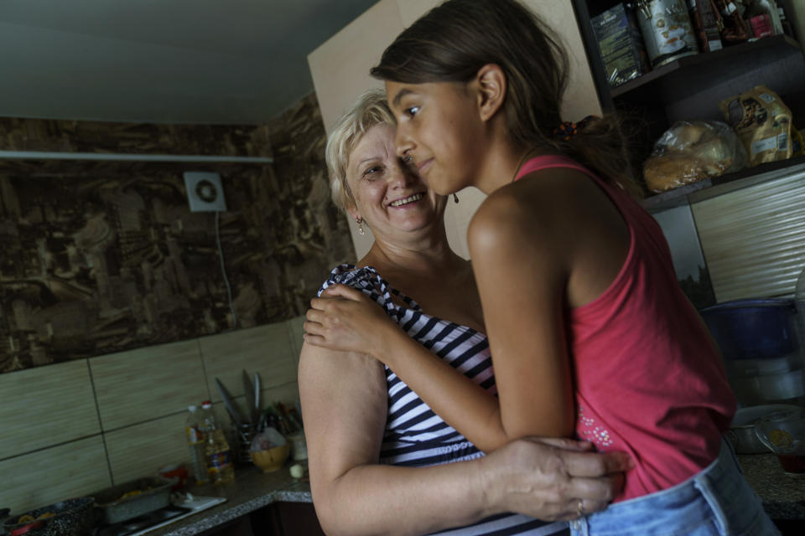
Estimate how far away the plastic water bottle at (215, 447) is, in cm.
247.1
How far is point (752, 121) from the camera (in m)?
1.406
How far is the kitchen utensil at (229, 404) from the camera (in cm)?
267.2
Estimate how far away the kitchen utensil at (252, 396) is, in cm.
276.2
